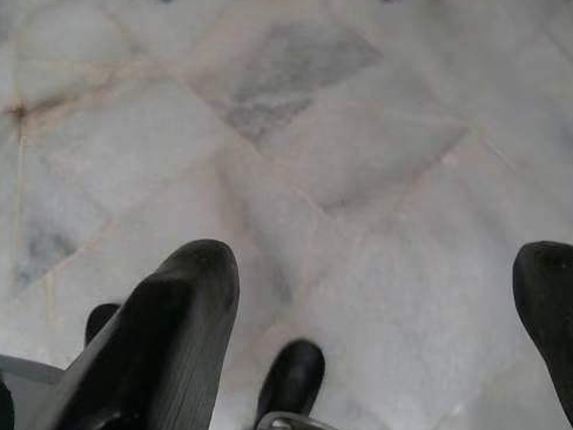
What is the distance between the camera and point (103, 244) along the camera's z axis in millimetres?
730

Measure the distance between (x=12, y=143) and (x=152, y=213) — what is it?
0.917 feet

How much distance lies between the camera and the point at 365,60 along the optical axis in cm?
75.6

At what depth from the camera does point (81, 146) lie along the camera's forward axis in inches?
30.72

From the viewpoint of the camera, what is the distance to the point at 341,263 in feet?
2.220

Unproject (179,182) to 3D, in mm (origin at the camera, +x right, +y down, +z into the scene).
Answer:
(-164, -49, 740)

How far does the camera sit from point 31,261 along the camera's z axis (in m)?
0.739

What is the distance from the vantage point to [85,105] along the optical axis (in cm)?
80.3

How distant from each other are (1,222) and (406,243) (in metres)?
0.626

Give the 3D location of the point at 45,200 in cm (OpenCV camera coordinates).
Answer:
(-37.8, -2.3, 76.2)

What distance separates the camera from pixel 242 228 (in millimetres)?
708

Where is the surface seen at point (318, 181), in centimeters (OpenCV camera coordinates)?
(4.9, -5.0, 71.1)

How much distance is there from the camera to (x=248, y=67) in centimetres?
77.8

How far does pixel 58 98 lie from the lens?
0.816 metres

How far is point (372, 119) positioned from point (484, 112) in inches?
6.77

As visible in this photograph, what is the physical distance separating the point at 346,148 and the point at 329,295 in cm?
22.2

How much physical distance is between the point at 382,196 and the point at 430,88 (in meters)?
0.194

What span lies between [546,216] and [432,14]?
0.380m

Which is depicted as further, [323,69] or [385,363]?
[323,69]

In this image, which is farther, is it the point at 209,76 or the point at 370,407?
the point at 209,76
